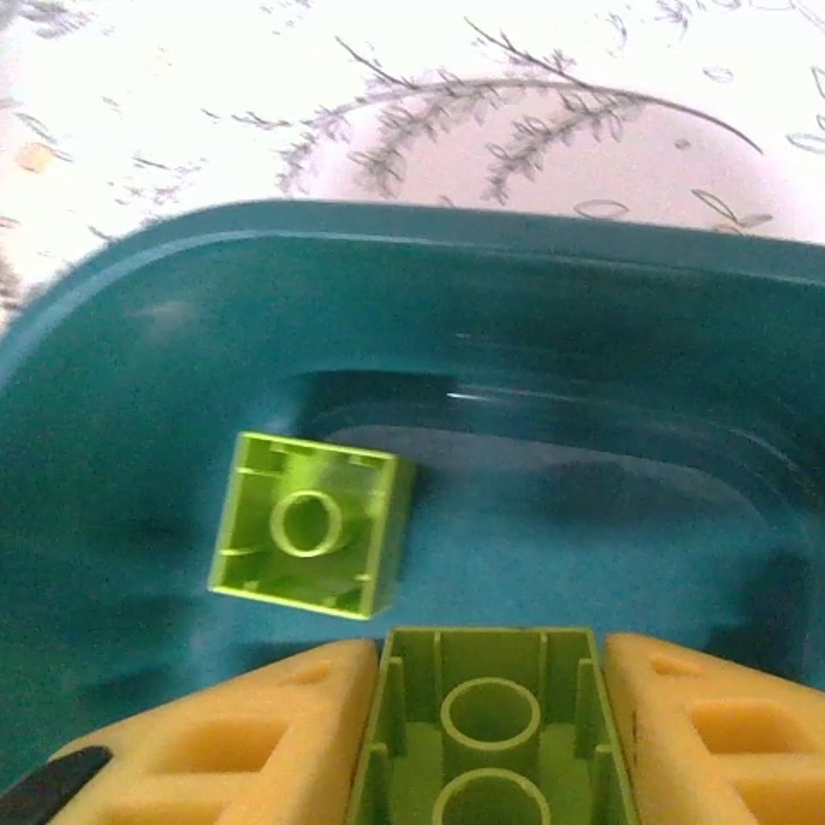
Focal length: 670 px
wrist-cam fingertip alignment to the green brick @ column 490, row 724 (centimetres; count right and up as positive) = [+0.0, -0.5]
